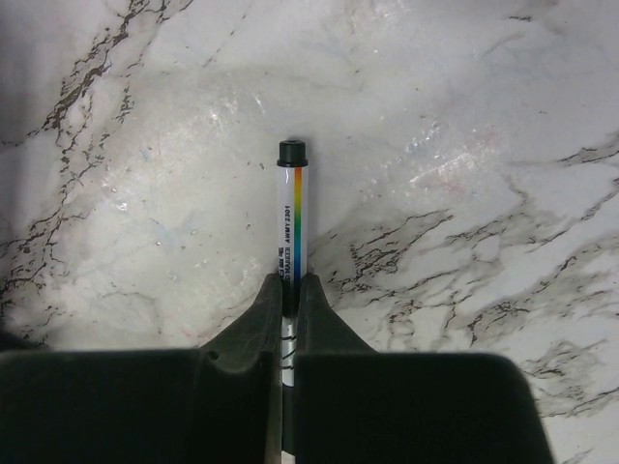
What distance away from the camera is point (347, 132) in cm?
13.0

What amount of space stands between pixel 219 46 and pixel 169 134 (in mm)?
34

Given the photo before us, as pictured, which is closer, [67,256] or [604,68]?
[604,68]

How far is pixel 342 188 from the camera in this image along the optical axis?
137 millimetres

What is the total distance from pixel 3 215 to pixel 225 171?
92 mm

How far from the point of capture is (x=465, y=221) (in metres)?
0.140

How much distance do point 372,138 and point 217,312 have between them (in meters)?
0.094

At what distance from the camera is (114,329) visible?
0.165 m

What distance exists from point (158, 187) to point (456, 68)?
11.1 cm

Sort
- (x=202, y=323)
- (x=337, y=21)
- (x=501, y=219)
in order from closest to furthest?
(x=337, y=21) < (x=501, y=219) < (x=202, y=323)

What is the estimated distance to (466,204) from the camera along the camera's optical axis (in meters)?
0.137

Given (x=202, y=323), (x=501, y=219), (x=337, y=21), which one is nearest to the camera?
(x=337, y=21)

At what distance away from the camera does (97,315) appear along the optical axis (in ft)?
0.534

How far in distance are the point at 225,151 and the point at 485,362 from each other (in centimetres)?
11.6

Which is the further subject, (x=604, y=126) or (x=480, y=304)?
(x=480, y=304)

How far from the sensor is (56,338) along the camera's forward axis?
6.64 inches

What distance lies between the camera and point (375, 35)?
119 mm

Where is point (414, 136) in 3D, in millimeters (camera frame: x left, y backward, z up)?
(-35, -129, 33)

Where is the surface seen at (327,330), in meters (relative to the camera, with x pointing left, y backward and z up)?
(-0.004, -0.093, -0.024)

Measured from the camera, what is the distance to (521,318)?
0.503 ft

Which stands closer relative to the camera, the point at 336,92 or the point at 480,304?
the point at 336,92

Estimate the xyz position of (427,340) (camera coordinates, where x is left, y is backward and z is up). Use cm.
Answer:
(-4.8, -15.9, -4.5)

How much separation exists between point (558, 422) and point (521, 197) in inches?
4.47
